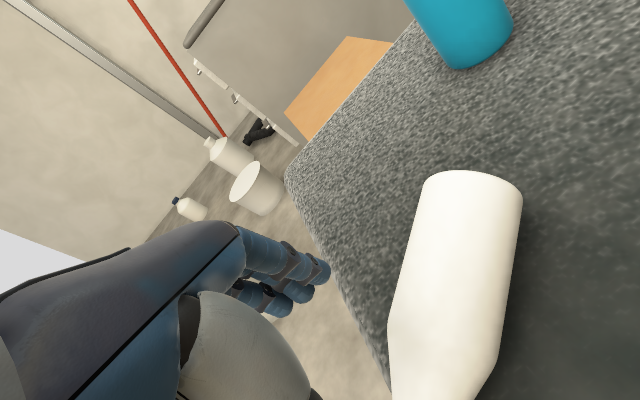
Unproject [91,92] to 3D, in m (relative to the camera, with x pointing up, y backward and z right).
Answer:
(1.139, -3.568, -2.421)

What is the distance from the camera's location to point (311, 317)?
1.54m

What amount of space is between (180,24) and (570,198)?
4.12 meters

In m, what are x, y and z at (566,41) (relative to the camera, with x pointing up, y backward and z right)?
(0.138, -0.292, 0.214)

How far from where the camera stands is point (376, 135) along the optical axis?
0.42m

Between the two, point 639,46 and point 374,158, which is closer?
point 639,46

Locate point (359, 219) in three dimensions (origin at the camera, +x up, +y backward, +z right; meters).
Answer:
(-0.021, -0.365, 0.043)

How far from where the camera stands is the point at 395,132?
0.40m

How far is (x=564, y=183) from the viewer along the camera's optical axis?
232 mm

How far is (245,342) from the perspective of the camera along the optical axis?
75 mm

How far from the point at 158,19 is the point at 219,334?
4200mm

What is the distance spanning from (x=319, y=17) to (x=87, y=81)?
9.932 ft

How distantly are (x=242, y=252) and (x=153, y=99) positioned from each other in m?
4.13

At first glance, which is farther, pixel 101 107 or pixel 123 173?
pixel 123 173

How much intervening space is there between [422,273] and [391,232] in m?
0.12

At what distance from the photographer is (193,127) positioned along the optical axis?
3.92 meters

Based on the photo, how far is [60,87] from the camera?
3.47 m

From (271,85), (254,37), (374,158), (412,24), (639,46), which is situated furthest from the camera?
(271,85)

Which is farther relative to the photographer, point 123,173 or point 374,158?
point 123,173

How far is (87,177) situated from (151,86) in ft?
4.37

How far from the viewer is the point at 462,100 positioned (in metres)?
0.35

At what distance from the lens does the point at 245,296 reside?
0.539 ft

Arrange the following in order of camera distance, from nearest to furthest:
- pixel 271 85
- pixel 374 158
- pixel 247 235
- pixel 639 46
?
pixel 247 235 < pixel 639 46 < pixel 374 158 < pixel 271 85
